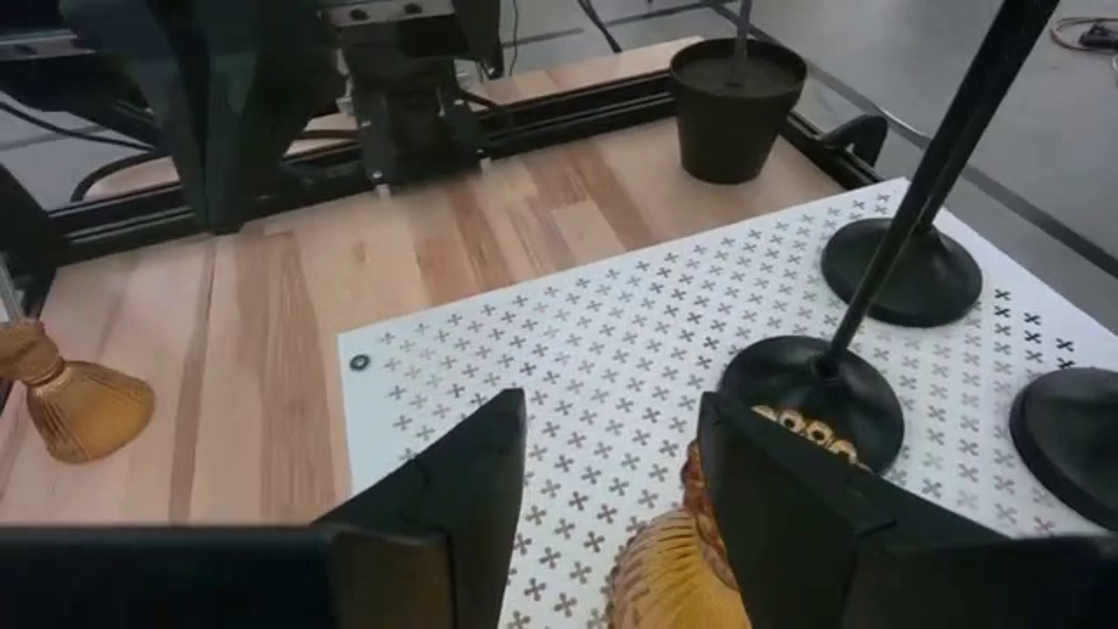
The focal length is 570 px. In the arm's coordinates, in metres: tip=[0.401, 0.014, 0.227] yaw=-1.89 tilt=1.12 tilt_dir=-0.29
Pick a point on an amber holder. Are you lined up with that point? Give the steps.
Amber holder: pixel (673, 568)
Spot straight below the gripper: (617, 578)
Offset right in the picture ≈ 0.014 m
Offset up in the picture ≈ -0.007 m
Picture right, in the arm's axes = (cos(yaw), sin(yaw)) = (cos(-1.89), sin(-1.89)) = (-0.314, -0.949)
Picture up, in the arm's axes = (-sin(yaw), cos(yaw)) = (0.949, -0.314)
Move = offset right × picture right + offset up × picture up = 0.014 × (-0.314, -0.949) + (-0.007) × (0.949, -0.314) = (-0.011, -0.011) m
Target = tip + move = (0.401, 0.014) + (-0.011, -0.011) = (0.390, 0.003) m
Length of the move = √((-0.011)² + (-0.011)²) = 0.016 m
Lined up (within 0.02 m)? 0.016 < 0.02, so yes
